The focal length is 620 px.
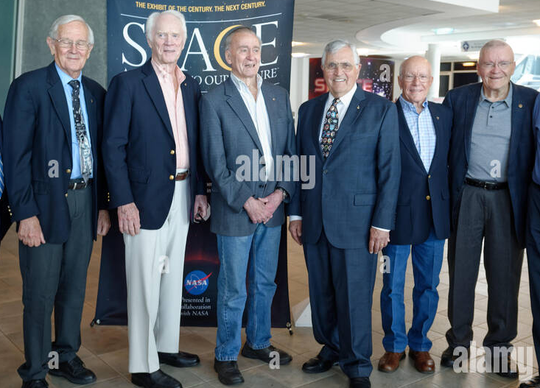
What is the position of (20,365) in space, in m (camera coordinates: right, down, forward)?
(-1.43, 0.98, 3.56)

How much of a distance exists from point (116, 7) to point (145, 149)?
3.84ft

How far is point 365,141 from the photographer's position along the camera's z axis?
323 centimetres

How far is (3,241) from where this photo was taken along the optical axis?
289 inches

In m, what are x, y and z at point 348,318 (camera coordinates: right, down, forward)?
(0.42, 0.66, 3.30)

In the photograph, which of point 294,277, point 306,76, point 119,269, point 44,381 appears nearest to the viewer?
point 44,381

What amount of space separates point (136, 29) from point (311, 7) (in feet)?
33.6

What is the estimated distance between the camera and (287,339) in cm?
412

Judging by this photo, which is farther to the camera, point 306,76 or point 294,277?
point 306,76

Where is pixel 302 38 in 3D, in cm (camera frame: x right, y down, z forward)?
(108, -518, 2086)

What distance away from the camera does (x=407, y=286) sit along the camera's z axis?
5322 millimetres

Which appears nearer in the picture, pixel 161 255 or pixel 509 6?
pixel 161 255

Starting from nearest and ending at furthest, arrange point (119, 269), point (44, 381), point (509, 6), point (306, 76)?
point (44, 381)
point (119, 269)
point (509, 6)
point (306, 76)

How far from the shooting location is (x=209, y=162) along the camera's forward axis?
130 inches

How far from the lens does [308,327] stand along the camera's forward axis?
14.4 feet

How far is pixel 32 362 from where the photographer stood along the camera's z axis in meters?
3.11

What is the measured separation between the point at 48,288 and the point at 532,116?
104 inches

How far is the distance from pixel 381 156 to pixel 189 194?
1.04 metres

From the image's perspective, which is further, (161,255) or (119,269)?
(119,269)

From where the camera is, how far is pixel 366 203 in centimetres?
325

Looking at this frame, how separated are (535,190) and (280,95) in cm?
146

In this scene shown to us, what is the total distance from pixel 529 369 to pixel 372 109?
6.01 feet

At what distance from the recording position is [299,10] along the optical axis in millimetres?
14131
